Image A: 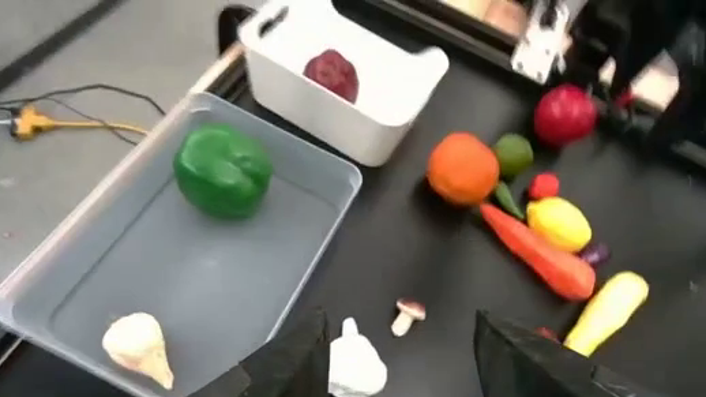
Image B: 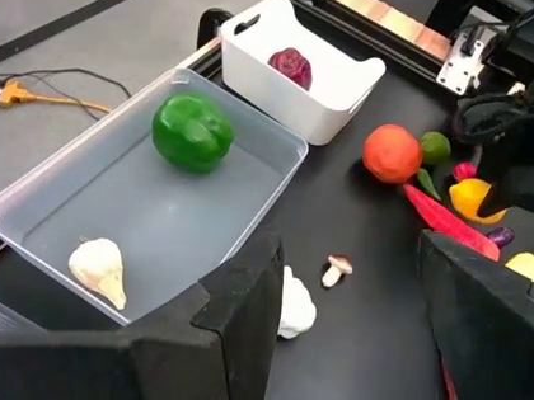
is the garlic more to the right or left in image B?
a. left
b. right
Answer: a. left
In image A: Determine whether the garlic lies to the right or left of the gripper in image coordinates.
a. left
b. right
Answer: a. left
